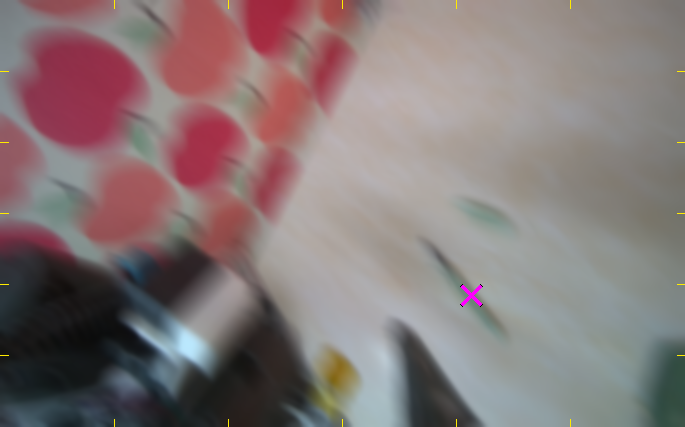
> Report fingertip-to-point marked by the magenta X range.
24.1 cm
